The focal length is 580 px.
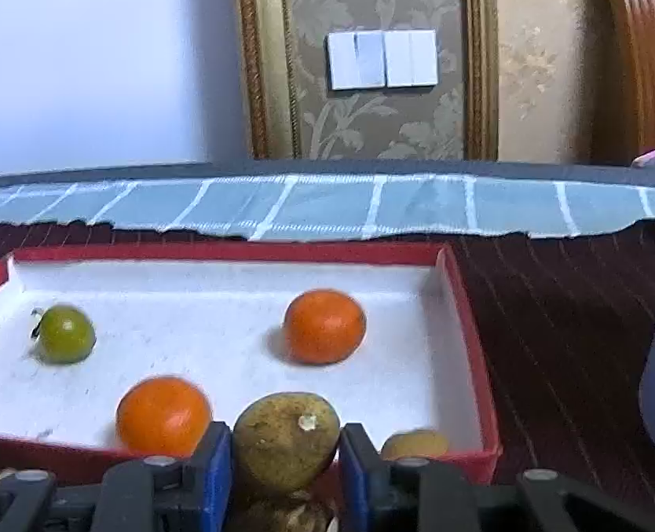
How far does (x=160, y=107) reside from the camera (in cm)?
95.7

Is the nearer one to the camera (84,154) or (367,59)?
(367,59)

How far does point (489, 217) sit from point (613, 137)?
0.629 metres

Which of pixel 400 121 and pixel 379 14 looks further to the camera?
pixel 400 121

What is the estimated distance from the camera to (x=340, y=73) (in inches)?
34.61

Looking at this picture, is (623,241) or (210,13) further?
(210,13)

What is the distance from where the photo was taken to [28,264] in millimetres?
391

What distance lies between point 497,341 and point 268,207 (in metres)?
0.290

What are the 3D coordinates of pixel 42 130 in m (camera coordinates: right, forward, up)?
(-0.505, 0.942, 0.248)

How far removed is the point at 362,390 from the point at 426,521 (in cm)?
21.9

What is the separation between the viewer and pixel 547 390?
286 millimetres

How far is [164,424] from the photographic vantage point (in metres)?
0.231

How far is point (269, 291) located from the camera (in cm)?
38.5

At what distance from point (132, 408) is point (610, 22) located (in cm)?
107.7

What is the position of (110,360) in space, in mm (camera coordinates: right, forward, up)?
(-127, 324, -55)

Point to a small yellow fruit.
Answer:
(414, 443)

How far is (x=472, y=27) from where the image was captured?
87.9 cm

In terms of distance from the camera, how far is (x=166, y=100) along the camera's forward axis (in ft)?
3.135

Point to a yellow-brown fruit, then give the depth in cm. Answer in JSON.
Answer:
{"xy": [280, 435], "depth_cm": 13.2}
